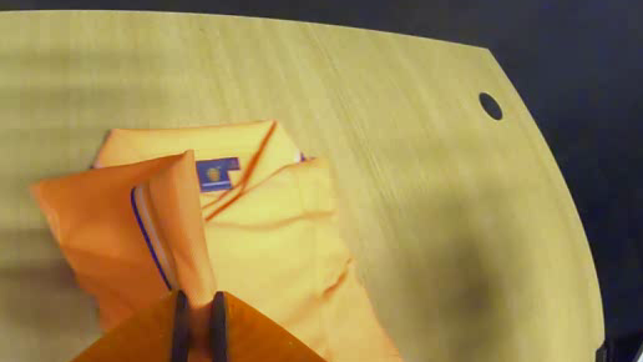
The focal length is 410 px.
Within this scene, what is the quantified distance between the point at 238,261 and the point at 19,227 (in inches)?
6.55

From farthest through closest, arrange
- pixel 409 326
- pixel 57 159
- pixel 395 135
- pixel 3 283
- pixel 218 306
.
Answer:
pixel 395 135, pixel 409 326, pixel 57 159, pixel 3 283, pixel 218 306

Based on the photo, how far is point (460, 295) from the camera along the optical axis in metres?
0.384

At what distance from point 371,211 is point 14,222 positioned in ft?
1.006

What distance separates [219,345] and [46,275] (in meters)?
0.204

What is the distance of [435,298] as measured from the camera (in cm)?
36.9

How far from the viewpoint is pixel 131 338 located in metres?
0.093

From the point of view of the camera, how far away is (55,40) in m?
0.301

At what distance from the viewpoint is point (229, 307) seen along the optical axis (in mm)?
126

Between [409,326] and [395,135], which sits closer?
[409,326]

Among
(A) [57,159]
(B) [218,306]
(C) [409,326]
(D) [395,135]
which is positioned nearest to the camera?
(B) [218,306]

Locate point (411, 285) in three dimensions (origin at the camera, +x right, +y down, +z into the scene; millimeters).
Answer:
(90, 111, 363)

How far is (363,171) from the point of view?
15.58 inches

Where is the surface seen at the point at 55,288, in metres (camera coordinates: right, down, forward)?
(-0.176, 0.094, 0.224)

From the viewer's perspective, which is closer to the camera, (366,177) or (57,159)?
(57,159)

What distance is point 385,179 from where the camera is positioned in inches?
15.92

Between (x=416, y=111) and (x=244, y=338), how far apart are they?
42.4cm

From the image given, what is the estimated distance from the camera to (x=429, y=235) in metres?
0.396

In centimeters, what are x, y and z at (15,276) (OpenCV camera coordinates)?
(-20.4, 8.7, 21.2)

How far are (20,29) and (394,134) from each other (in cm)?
42.3

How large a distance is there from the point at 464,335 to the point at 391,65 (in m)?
0.377

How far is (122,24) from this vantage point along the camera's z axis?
0.344 metres

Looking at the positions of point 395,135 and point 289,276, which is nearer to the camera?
point 289,276
